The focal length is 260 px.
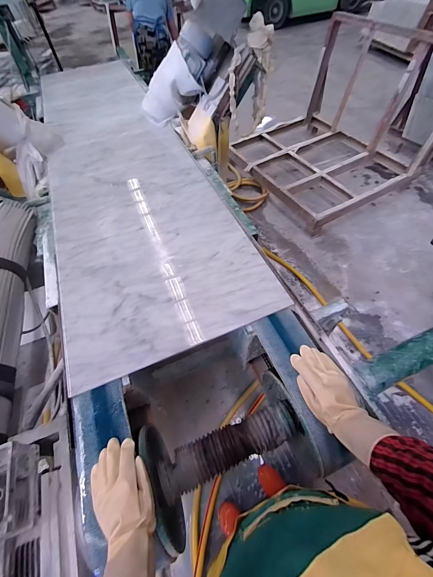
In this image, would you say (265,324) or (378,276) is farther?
(378,276)

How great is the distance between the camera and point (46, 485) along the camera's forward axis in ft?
1.694

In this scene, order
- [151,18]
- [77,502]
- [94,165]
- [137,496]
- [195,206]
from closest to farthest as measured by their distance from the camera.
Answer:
1. [137,496]
2. [77,502]
3. [195,206]
4. [94,165]
5. [151,18]

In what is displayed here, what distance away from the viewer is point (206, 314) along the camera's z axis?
70.5 centimetres

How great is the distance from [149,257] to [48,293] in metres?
0.314

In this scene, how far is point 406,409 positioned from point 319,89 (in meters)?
2.487

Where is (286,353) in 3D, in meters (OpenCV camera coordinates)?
(0.170, 0.158, 0.632)

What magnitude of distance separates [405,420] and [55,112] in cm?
236.2

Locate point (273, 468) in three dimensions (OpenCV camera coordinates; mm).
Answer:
(234, 742, 1066)

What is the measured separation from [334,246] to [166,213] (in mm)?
1294

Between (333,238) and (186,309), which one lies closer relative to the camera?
(186,309)

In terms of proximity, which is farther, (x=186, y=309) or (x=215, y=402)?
(x=215, y=402)

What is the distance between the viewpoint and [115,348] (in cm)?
65.4

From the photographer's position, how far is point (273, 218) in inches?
77.53

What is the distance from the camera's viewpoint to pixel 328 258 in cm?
173.4

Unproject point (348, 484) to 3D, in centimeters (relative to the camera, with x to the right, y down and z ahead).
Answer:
(54.5, 81.2, 107.3)

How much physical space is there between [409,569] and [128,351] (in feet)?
1.933

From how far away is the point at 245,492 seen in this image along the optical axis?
104.6cm

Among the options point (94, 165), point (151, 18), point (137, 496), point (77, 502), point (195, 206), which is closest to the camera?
point (137, 496)

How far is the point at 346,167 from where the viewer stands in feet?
6.912

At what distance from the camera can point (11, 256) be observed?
90.8 centimetres

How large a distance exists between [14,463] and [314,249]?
1.747 meters

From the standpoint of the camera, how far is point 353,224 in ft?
6.523
